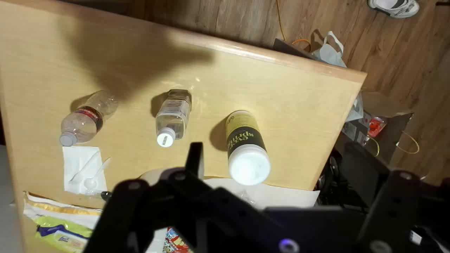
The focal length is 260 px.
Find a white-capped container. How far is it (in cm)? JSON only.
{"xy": [249, 162], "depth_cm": 51.2}
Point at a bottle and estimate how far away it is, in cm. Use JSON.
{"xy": [83, 122], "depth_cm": 52.6}
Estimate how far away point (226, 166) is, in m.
0.771
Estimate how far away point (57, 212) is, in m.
0.785
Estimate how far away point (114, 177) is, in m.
0.780
